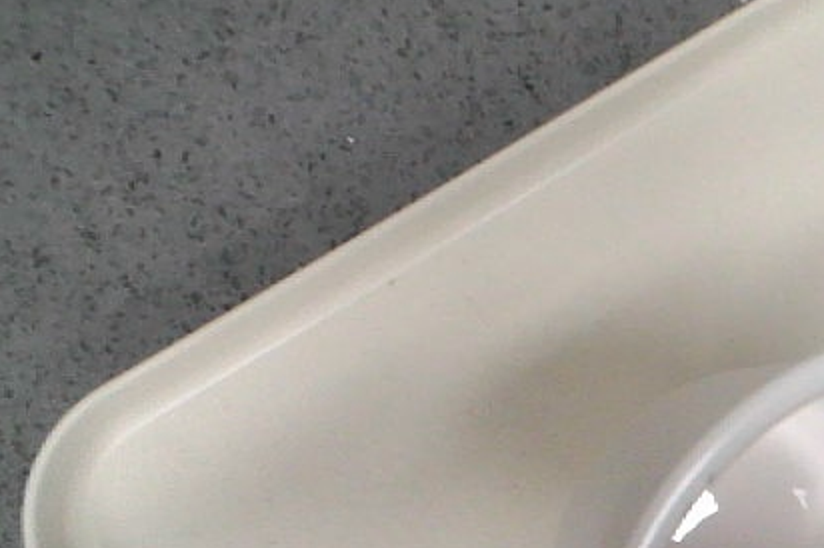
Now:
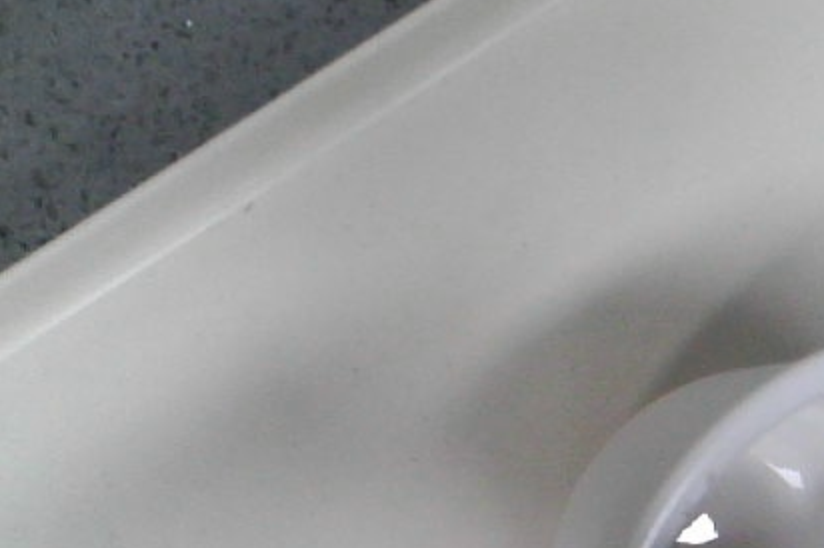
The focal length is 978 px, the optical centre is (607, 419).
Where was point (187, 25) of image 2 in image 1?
[348, 141]
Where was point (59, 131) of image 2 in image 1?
[244, 220]
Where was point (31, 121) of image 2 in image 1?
[223, 212]
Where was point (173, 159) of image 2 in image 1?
[332, 243]
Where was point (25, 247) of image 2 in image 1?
[213, 309]
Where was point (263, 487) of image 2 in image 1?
[390, 505]
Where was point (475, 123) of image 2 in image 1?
[570, 219]
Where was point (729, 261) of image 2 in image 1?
[773, 332]
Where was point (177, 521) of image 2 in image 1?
[320, 530]
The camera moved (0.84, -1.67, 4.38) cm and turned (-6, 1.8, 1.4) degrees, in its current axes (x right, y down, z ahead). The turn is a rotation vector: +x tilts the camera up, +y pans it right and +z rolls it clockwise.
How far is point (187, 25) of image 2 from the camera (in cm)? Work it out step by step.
In image 1: (348, 141)
Lens distortion: small
Without the rotation = (348, 141) rotated by (6, -1.8, -1.4) degrees = (296, 31)
Parallax in x = 296 - 187 = 109 px
Pixels from centre = 296 - 607 = -311 px
Depth = (focal length * move right - pixels from centre * move ahead) / parallax = (978 * 0.84 - (-311) * 4.38) / 109 = (821.52 - (-1362.18)) / 109 = 2183.7 / 109 = 20.0 cm
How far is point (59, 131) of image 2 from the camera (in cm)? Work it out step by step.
In image 1: (244, 220)
Lens distortion: small
Without the rotation = (244, 220) rotated by (6, -1.8, -1.4) degrees = (192, 117)
Parallax in x = 192 - 59 = 133 px
Pixels from centre = 192 - 607 = -415 px
Depth = (focal length * move right - pixels from centre * move ahead) / parallax = (978 * 0.84 - (-415) * 4.38) / 133 = (821.52 - (-1817.7)) / 133 = 2639.22 / 133 = 19.8 cm
